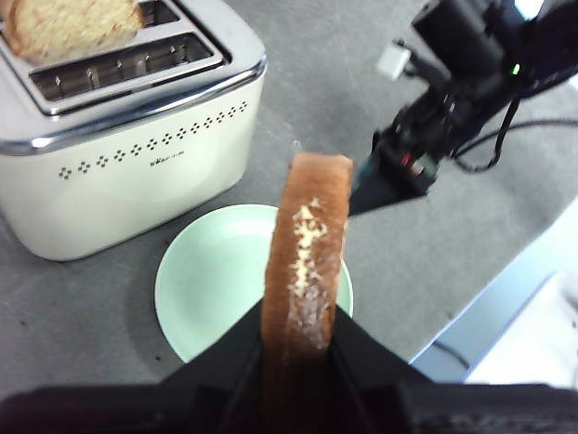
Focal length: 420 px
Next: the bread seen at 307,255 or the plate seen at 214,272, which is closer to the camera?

bread

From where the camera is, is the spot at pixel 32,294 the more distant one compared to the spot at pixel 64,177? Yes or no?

yes

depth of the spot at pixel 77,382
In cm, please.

37.9

